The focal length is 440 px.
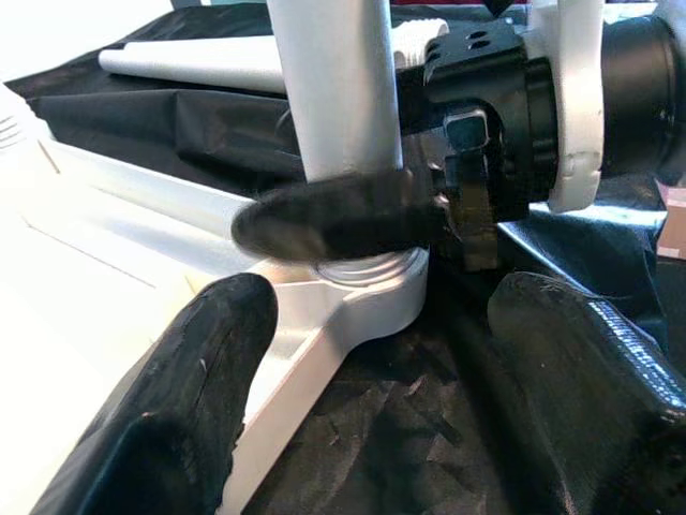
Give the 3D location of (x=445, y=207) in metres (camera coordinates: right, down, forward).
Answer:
(0.029, -0.015, 0.130)

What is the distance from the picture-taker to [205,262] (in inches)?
8.83

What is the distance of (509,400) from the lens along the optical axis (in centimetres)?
16.6

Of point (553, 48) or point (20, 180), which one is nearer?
point (553, 48)

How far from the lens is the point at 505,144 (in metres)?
0.121

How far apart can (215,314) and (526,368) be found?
6.1cm

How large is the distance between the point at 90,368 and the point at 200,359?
16.0 cm

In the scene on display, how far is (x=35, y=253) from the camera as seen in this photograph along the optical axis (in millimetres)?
251

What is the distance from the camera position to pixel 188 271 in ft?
0.726

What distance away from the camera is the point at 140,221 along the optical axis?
25.1cm

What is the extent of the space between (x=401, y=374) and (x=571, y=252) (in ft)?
0.343

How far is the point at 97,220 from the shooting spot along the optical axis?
0.259 meters

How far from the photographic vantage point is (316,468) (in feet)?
0.531

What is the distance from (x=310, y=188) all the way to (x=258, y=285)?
50 millimetres

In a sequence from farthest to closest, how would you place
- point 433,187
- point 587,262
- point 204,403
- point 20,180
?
1. point 20,180
2. point 587,262
3. point 433,187
4. point 204,403

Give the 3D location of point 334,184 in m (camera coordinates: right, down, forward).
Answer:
(-0.004, -0.022, 0.133)

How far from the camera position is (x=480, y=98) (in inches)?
4.70

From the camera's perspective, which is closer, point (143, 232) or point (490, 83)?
point (490, 83)

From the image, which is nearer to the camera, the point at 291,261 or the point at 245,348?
the point at 245,348

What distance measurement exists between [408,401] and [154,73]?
1.310ft

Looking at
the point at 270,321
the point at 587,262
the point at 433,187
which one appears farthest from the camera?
the point at 587,262

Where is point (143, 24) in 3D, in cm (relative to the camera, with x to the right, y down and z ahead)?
(-31.2, -35.0, 64.7)

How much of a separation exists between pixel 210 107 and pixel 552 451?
308 millimetres
